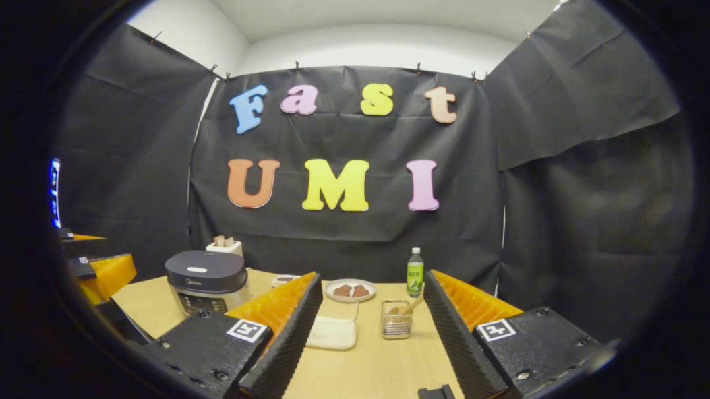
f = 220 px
The actual distance between the spot at (371, 261) and the spot at (372, 323) is close to 21.8 in.
The actual distance between the spot at (346, 167) and the spot at (557, 182) is close to 42.5 in.
The actual distance between the spot at (332, 309) and the spot at (453, 54) is close to 85.7 in.
